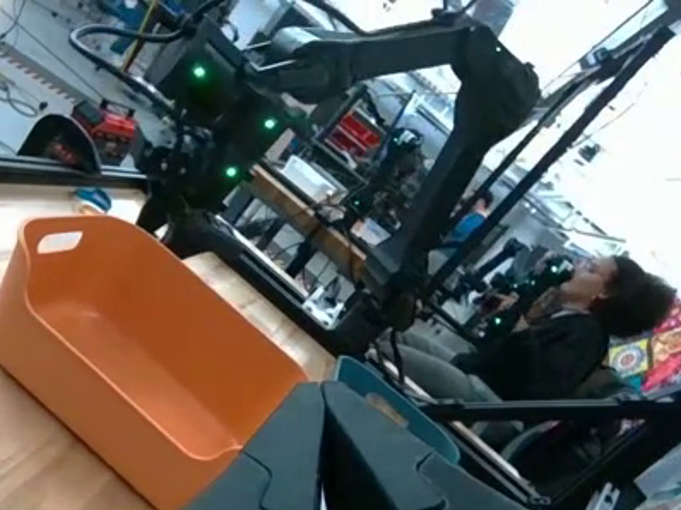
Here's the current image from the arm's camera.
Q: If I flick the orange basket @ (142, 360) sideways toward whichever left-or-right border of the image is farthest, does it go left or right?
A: right
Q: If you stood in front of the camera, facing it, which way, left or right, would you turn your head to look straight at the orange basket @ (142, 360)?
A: right
